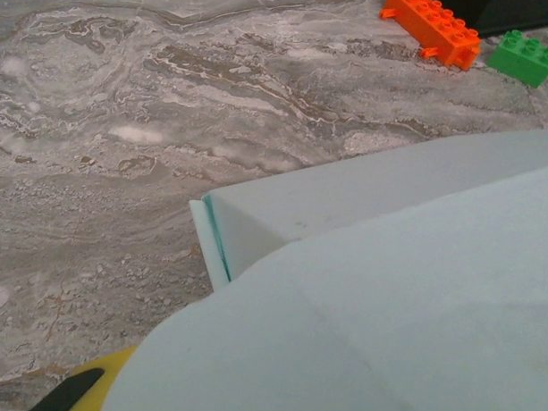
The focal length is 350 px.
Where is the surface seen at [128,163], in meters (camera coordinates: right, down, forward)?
(-0.087, -0.026, 0.210)

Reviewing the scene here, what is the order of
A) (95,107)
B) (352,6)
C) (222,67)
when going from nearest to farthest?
(95,107) < (222,67) < (352,6)

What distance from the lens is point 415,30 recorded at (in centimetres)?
32.1

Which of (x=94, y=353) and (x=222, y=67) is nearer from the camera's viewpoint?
(x=94, y=353)

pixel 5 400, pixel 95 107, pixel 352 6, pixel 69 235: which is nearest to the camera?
pixel 5 400

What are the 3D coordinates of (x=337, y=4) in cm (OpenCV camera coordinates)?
(6.3, -19.9, 34.2)

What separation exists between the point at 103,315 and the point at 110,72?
0.18 m

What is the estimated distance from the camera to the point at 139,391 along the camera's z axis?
60 mm

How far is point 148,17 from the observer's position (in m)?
0.29

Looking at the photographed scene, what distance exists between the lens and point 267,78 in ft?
0.88

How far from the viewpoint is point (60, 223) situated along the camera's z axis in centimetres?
18.4

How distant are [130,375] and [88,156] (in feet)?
0.59

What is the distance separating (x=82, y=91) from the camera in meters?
0.24

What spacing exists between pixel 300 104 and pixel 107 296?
0.18 meters

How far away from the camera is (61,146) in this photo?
21.2 cm

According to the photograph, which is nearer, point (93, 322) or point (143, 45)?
point (93, 322)

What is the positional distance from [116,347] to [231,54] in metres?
0.22

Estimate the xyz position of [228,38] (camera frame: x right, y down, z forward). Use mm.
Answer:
(-38, -139, 290)

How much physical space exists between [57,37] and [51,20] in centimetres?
2.4

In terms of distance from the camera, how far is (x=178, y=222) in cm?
19.3

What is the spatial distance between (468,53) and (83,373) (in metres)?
0.34

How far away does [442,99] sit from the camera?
10.94 inches
